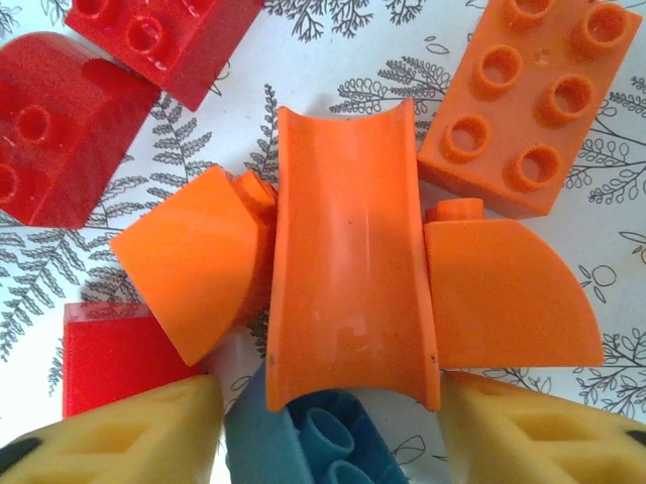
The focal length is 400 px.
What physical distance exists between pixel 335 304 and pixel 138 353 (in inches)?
1.95

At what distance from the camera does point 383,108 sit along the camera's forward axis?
0.356ft

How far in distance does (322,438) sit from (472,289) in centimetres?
4.1

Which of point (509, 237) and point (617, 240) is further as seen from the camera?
point (617, 240)

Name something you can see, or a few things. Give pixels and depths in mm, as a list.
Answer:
- blue brick [313,454]: 73 mm

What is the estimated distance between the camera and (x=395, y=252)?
3.19 inches

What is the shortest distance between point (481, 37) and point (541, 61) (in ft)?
0.046

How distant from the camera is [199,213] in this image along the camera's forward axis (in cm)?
8.1

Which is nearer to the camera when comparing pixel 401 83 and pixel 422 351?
pixel 422 351

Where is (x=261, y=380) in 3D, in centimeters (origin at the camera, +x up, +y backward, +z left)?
(-3.0, -8.4, 1.4)

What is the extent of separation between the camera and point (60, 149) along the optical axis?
0.096 meters

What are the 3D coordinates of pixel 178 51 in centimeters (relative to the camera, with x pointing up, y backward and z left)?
(4.6, -9.4, 3.6)

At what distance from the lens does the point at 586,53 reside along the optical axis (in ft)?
0.277

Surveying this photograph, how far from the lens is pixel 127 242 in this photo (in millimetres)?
82

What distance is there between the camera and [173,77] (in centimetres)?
9.7

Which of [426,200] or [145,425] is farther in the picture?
[426,200]

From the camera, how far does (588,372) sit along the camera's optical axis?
0.103m

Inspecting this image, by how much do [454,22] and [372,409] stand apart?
0.108 m
